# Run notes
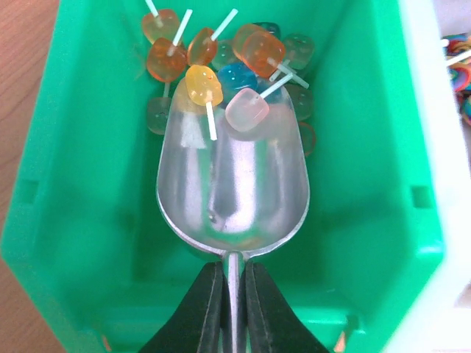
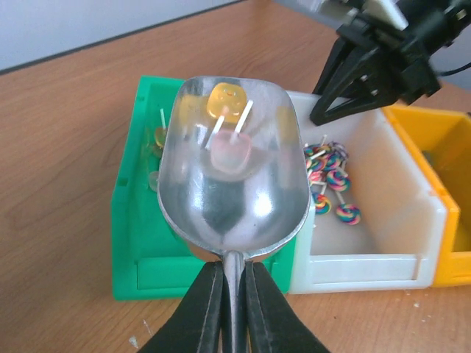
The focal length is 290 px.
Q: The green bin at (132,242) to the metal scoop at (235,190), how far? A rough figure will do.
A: The metal scoop at (235,190) lies at a distance from the green bin at (132,242) of about 9 cm.
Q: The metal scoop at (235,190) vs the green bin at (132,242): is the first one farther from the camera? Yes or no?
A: No.
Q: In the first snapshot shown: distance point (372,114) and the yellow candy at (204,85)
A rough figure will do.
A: The actual distance between point (372,114) and the yellow candy at (204,85) is close to 8 cm.
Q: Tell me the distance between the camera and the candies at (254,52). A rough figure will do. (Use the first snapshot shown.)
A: From the lens, the candies at (254,52) are about 14 cm away.
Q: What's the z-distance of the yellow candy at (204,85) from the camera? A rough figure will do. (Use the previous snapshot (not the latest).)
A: The depth at the yellow candy at (204,85) is 14 cm.
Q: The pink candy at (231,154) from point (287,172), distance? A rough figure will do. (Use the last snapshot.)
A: Going straight from the pink candy at (231,154) to point (287,172) covers 3 cm.
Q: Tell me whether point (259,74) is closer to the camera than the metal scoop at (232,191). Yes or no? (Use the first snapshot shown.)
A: No.
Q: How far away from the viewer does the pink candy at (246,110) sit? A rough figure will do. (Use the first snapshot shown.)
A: Seen from the camera, the pink candy at (246,110) lies at a depth of 14 cm.
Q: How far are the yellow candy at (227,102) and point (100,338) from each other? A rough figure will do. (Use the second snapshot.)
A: Point (100,338) lies at a distance from the yellow candy at (227,102) of about 18 cm.
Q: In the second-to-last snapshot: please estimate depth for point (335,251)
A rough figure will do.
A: The range from the camera to point (335,251) is 13 cm.
